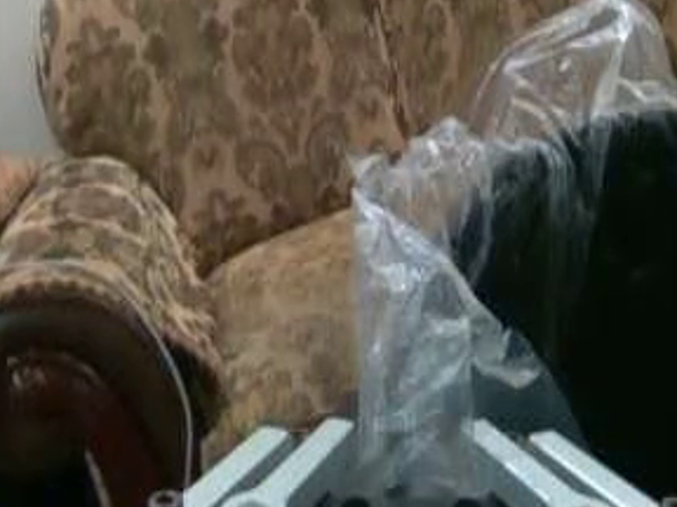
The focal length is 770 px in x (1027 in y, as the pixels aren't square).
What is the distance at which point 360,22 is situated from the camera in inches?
68.11

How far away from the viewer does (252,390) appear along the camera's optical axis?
123.0cm

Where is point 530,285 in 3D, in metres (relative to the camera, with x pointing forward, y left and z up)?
(0.312, -0.078, -0.009)

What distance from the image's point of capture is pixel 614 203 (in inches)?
12.54

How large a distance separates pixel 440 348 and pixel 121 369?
100.0 cm

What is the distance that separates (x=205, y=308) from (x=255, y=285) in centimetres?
10.7

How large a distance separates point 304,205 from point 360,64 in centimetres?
27.6

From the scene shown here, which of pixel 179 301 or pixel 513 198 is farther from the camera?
pixel 179 301

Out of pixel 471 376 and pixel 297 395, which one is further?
pixel 297 395

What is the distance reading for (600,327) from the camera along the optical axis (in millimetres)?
326

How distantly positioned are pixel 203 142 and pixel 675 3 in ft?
3.809

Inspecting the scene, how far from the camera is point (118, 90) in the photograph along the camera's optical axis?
1.639m

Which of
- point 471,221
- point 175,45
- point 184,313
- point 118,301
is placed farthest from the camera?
point 175,45

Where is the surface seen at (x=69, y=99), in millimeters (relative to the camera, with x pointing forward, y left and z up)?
(1631, 578, 250)

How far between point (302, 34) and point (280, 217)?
12.36 inches

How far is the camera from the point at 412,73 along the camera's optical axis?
68.96 inches

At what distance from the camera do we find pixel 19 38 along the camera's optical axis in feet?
6.153

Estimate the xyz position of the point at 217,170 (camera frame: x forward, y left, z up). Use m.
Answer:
(1.678, 0.266, 0.140)

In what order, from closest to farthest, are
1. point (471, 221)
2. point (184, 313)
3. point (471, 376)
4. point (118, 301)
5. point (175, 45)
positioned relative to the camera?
point (471, 376)
point (471, 221)
point (118, 301)
point (184, 313)
point (175, 45)

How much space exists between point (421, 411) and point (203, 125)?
1.504 meters

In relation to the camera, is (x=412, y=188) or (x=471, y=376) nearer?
(x=471, y=376)

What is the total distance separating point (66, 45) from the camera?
5.304 feet

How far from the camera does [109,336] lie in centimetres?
115.2
